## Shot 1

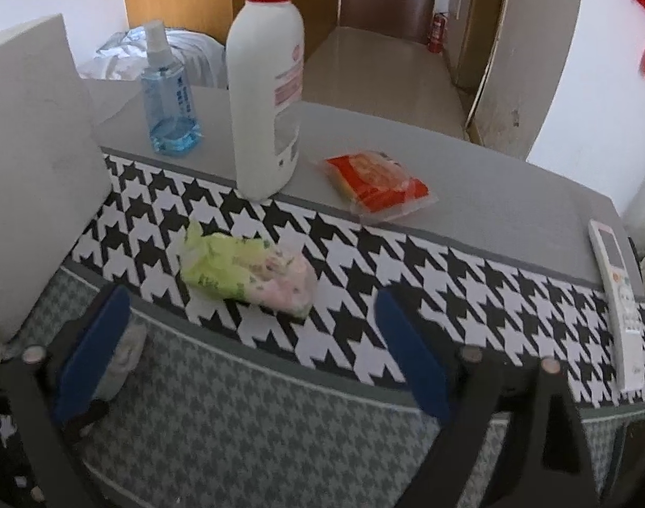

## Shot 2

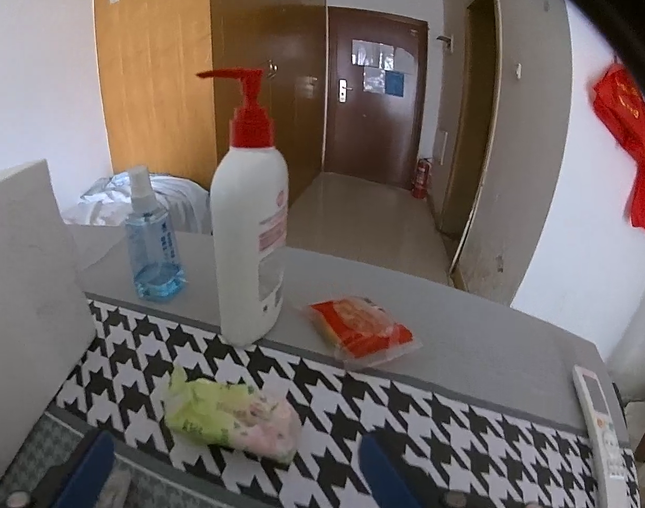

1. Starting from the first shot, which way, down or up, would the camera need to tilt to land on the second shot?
up
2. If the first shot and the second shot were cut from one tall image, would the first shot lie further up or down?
down
